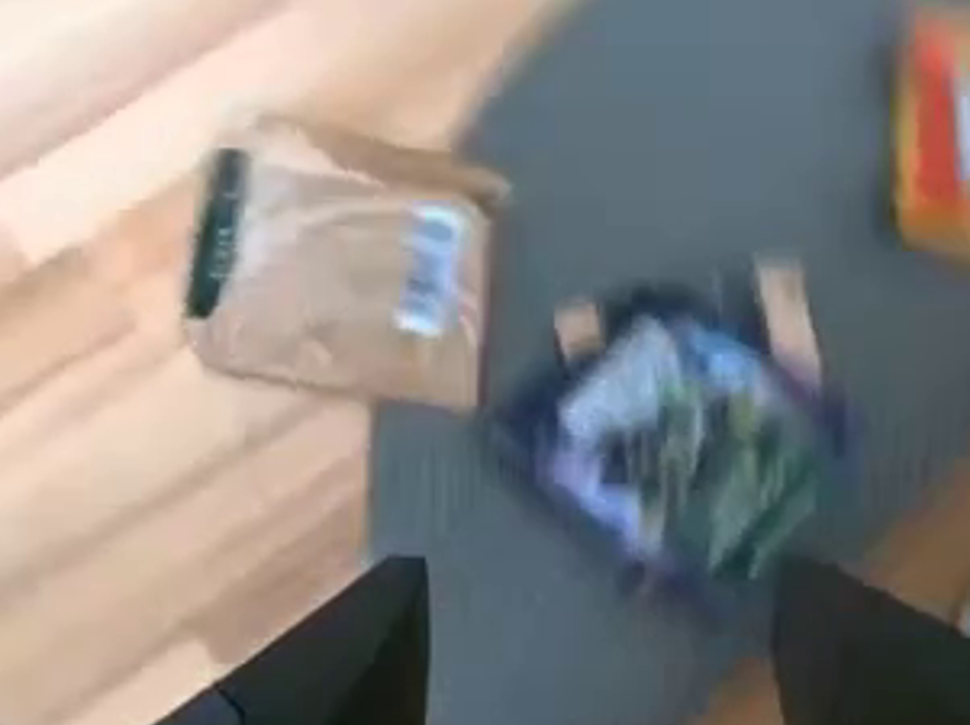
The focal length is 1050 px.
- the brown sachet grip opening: 7.2 centimetres
